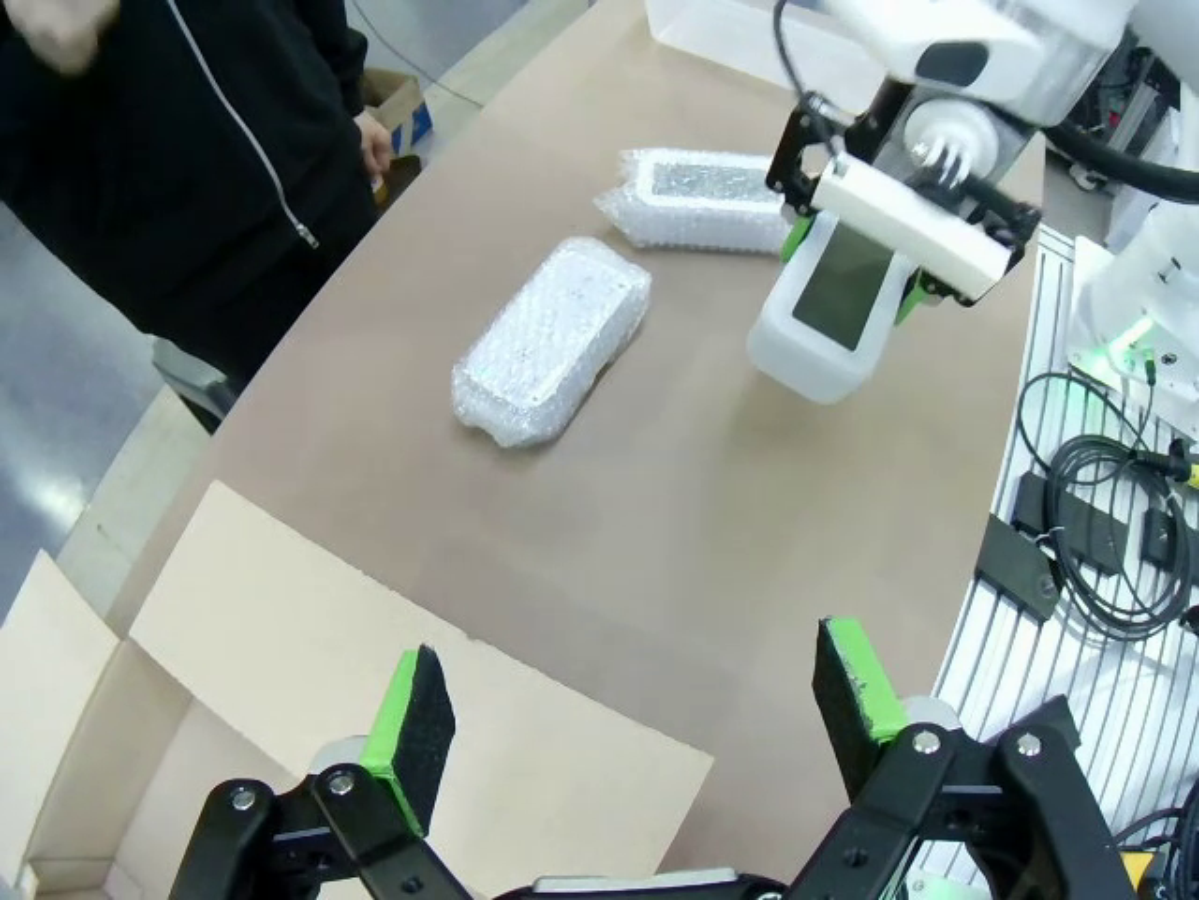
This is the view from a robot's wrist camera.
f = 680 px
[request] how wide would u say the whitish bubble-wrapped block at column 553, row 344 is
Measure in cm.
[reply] 8.8 cm.
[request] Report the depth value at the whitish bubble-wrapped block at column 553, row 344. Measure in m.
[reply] 0.480 m.
